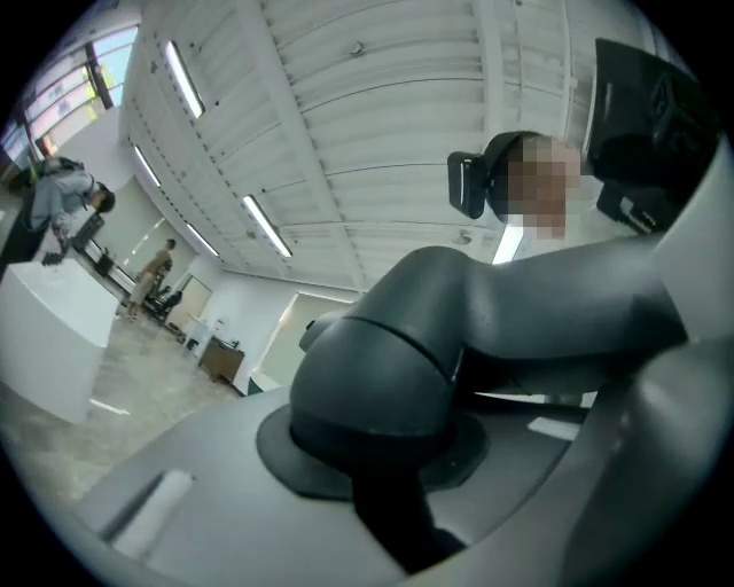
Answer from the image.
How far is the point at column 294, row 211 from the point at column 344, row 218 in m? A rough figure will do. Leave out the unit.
0.8
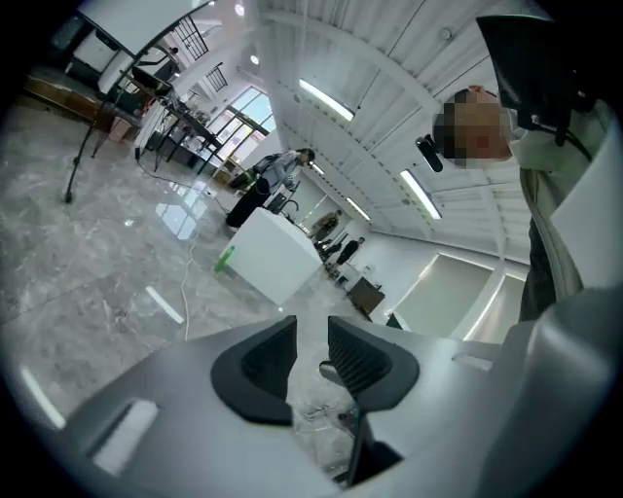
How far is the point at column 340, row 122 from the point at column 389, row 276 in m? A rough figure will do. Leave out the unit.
4.1
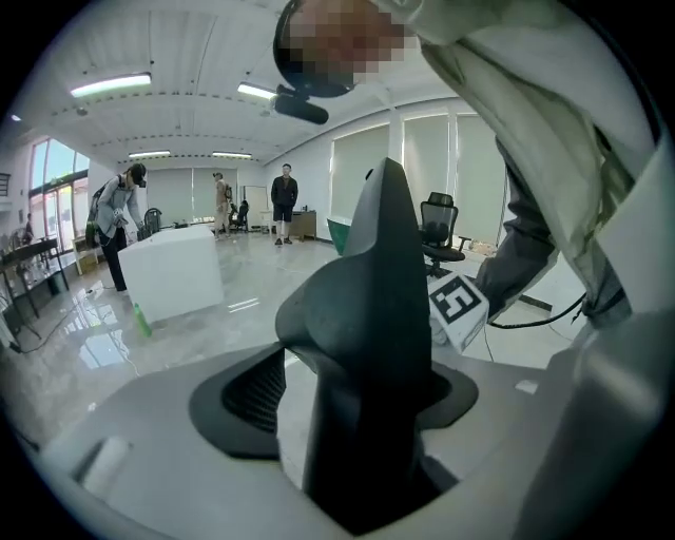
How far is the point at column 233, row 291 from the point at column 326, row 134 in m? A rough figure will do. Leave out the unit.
3.9
